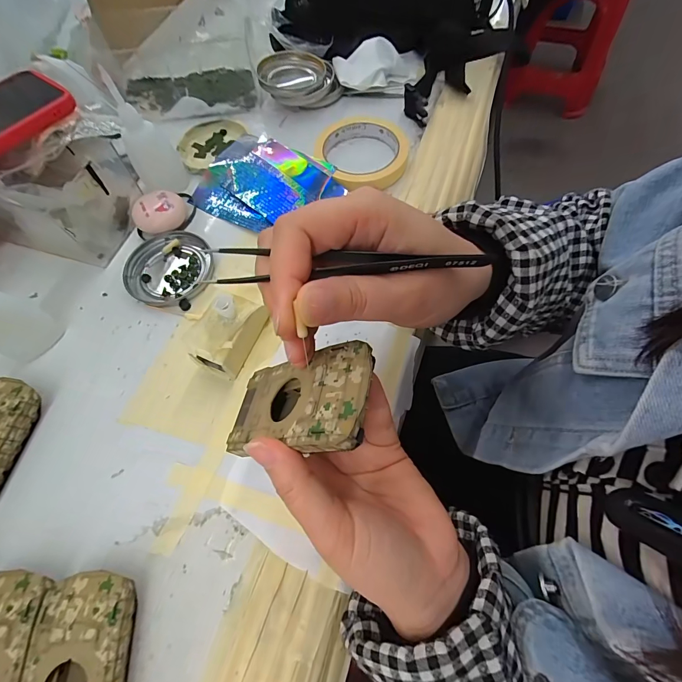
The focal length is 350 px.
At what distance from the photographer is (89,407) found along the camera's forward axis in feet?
0.915

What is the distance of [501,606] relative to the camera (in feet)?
0.552

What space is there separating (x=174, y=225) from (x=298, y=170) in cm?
13.3

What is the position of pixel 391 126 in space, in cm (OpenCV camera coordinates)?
(5.4, -23.0, 37.9)

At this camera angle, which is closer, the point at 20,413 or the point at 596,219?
the point at 20,413

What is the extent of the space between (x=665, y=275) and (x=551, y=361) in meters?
0.089

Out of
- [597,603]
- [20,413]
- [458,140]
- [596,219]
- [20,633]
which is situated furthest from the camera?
[458,140]

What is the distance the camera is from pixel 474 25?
17.53 inches

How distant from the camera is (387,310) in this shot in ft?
0.520

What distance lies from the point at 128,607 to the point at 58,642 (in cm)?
3.7

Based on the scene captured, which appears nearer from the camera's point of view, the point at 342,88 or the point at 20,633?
the point at 20,633

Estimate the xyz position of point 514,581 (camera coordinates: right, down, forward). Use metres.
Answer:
(0.101, 0.141, 0.207)

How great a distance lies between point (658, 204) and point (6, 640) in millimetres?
481

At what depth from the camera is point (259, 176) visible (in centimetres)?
36.1

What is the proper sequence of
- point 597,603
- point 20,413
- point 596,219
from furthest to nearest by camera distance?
point 596,219 > point 20,413 > point 597,603

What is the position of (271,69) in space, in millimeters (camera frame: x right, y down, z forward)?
(-85, -333, 434)

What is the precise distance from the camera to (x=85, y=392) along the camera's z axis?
285mm

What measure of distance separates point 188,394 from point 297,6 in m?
0.580

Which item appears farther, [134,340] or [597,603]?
[134,340]

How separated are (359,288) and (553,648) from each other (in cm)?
18.1

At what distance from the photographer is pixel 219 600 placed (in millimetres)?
221

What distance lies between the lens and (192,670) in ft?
0.682

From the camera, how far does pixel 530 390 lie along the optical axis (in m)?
0.280
